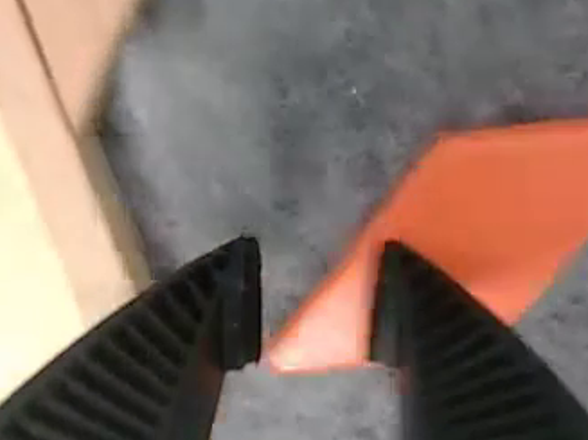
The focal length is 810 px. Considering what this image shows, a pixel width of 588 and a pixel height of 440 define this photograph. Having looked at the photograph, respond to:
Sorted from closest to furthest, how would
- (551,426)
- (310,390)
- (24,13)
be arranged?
(551,426) < (24,13) < (310,390)

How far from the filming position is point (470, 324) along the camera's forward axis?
0.107 m

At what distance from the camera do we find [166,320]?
0.110m

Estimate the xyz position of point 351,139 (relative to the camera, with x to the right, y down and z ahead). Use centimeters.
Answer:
(0.9, -1.3, 12.6)

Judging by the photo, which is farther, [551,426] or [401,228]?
[401,228]

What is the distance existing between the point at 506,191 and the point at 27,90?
7.2 cm

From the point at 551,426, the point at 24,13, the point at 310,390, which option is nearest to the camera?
the point at 551,426

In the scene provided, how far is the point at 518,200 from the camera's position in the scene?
118mm

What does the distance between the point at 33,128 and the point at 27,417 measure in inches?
1.88

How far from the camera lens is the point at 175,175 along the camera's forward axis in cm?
13.2

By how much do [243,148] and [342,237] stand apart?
0.022 m

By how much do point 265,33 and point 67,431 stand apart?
0.207 feet

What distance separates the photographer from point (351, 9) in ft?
0.391

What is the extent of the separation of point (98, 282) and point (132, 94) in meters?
0.030

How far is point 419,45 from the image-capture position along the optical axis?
12.0 centimetres

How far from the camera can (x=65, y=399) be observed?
9.5 centimetres

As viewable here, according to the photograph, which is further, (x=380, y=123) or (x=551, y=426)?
(x=380, y=123)

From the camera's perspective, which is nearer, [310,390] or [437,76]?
[437,76]

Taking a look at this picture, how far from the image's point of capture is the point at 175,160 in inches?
5.16

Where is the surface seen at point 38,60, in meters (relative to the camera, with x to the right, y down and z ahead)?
(-0.037, -0.023, 0.118)

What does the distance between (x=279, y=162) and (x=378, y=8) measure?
0.029 metres

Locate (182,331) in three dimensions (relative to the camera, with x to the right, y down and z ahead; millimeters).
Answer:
(-15, 14, 109)

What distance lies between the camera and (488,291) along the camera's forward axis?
124 mm
